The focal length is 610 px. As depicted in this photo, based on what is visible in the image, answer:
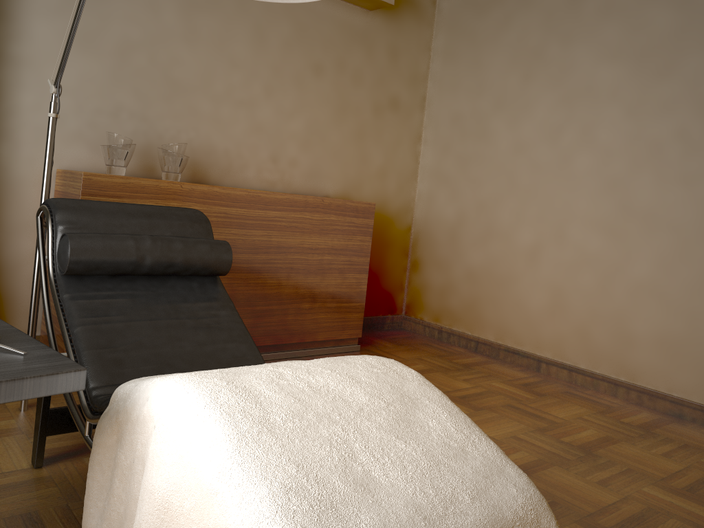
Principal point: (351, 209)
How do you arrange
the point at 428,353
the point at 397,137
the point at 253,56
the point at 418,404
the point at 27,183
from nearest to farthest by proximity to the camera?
the point at 418,404 < the point at 27,183 < the point at 253,56 < the point at 428,353 < the point at 397,137

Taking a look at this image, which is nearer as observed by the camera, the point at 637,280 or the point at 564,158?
the point at 637,280

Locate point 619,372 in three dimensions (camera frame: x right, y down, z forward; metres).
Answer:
(1.43, 0.87, 3.24)

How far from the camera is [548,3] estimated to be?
373 centimetres

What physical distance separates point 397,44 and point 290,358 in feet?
7.43

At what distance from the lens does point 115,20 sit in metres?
3.02

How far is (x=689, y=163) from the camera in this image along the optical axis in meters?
3.05

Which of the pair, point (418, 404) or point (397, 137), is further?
point (397, 137)

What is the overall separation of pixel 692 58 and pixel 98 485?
125 inches

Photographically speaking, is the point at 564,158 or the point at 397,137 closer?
the point at 564,158

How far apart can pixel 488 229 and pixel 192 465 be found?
3.15 metres

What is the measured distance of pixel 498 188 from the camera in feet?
12.9

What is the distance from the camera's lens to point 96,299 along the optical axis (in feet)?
6.14

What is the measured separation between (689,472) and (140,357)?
2057 mm

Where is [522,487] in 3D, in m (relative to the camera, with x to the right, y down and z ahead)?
(0.33, 0.54, 1.18)

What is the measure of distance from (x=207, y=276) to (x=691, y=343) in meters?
2.37

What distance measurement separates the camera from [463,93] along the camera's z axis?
4.21 m

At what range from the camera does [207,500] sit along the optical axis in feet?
3.27

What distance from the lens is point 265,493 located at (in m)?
0.95

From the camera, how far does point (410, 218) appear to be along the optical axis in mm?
4456

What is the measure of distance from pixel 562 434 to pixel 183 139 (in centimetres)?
236

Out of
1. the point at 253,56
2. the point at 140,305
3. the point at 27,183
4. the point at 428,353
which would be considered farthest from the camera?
the point at 428,353

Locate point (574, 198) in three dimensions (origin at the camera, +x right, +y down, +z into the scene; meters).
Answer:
(1.29, -0.06, 3.51)
